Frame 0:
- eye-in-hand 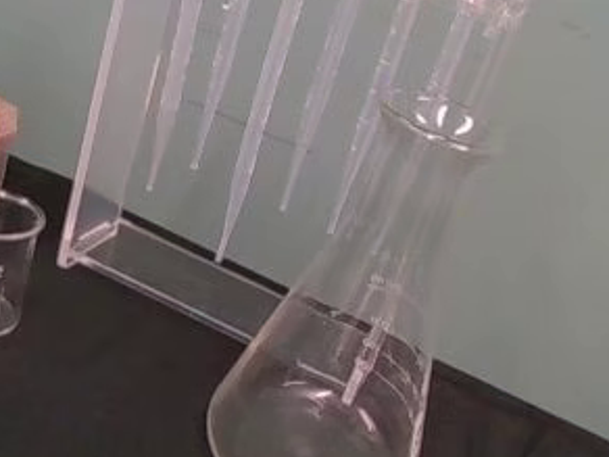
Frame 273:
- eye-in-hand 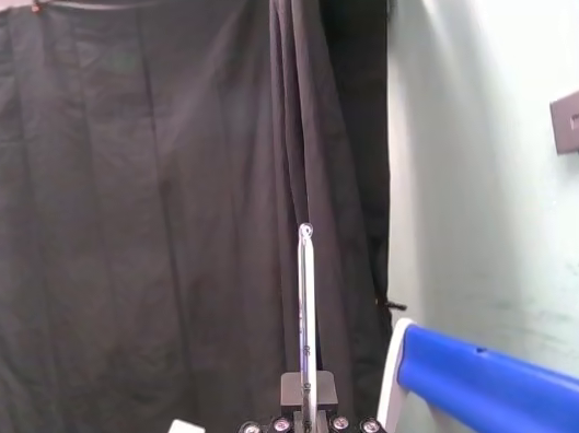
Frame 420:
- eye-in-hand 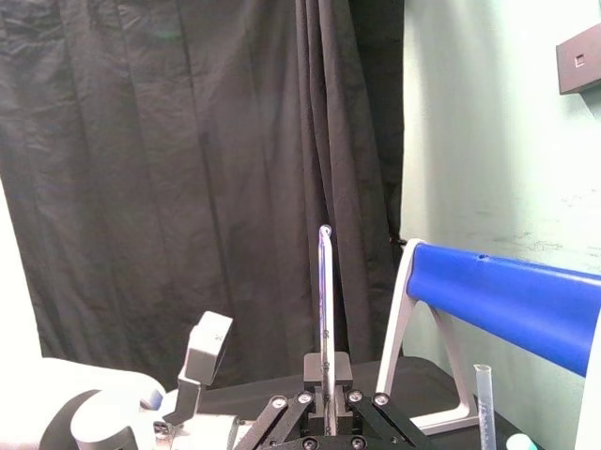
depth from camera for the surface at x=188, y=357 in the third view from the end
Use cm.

36.4 cm.

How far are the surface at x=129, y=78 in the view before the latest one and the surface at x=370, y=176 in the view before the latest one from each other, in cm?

73.9 cm.

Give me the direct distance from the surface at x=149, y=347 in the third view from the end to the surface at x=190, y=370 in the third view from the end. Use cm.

2.2 cm.

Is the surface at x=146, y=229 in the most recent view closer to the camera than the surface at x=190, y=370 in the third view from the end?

No.

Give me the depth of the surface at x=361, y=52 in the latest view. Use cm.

110.5 cm.

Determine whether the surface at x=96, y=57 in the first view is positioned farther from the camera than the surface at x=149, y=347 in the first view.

Yes.

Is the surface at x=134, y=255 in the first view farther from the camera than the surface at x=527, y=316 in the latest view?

Yes.

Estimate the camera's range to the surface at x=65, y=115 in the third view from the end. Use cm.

77.1 cm.

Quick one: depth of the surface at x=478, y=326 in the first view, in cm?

68.9 cm.

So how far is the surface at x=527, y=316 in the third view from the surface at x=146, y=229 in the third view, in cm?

113.4 cm.

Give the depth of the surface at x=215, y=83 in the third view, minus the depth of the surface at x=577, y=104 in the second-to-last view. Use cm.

49.5 cm.

